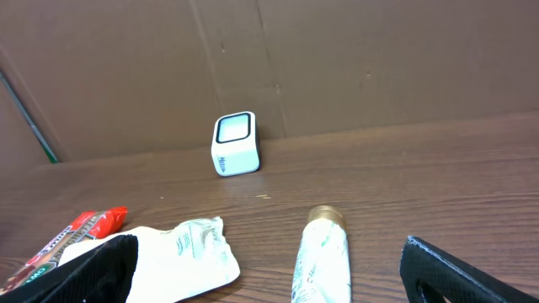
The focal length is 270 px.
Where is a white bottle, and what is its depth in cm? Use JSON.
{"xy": [321, 284], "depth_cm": 23.7}
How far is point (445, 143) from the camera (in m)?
0.477
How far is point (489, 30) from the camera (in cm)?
46.8
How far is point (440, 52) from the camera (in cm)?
50.1
